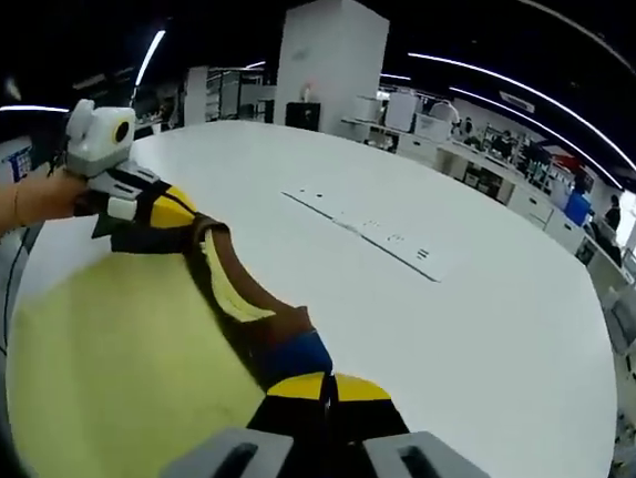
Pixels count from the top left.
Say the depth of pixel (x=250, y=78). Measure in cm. The depth is 500.6cm.
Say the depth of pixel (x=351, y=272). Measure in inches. Estimated at 9.9in.
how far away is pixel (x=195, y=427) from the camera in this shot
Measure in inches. It's 3.9in away.
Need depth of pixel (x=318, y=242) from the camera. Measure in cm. It's about 29.3cm away.
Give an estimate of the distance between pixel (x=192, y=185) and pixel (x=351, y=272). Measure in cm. It comes to 37.4cm.
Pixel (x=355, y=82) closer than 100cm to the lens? no
